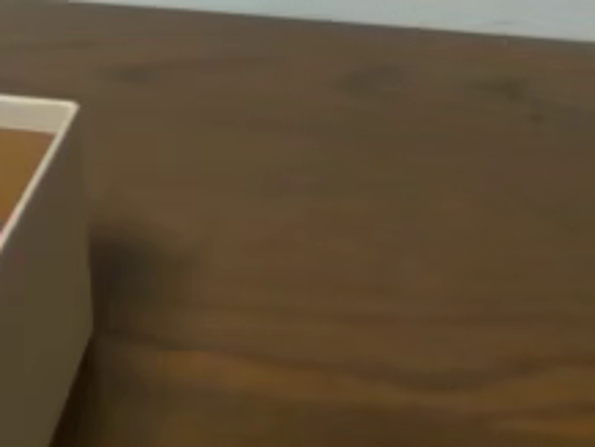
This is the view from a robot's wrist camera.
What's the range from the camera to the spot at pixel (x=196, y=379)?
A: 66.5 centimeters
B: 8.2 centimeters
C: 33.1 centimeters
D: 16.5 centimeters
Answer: C
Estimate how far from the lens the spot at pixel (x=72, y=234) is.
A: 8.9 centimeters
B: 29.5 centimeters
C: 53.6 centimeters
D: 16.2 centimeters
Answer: B
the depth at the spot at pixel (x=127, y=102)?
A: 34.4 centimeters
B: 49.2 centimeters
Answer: B
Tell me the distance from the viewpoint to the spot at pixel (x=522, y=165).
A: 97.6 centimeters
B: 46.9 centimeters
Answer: B
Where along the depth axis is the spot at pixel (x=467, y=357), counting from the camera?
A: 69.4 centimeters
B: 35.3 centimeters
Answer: B
